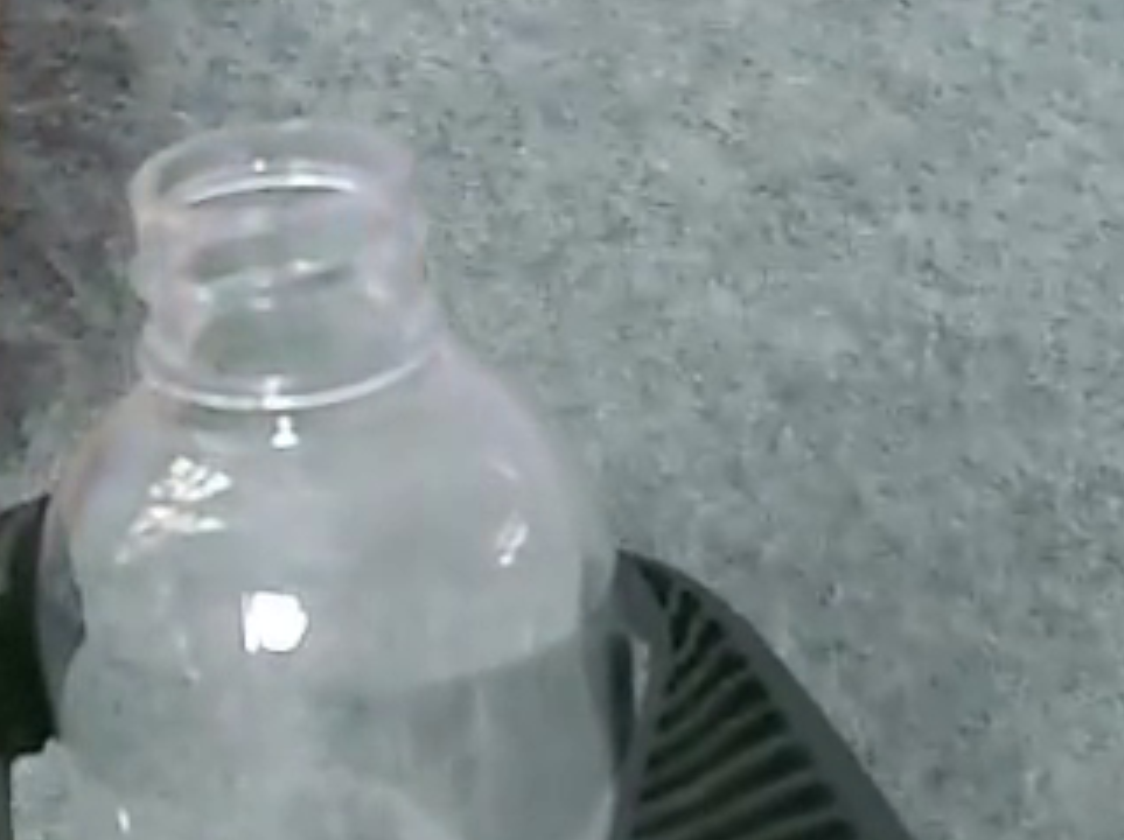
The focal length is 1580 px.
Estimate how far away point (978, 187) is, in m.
0.304
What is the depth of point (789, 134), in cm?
30.6
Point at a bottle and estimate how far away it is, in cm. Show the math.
Location: (334, 645)
Edges: (43, 637), (614, 637)
Size in the image = 614 - 43 = 571 px
Real size ~ 4.4 cm
Depth = focal length * real size / size in the image = 1580 * 4.4 / 571 = 12.2 cm
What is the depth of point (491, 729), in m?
0.121
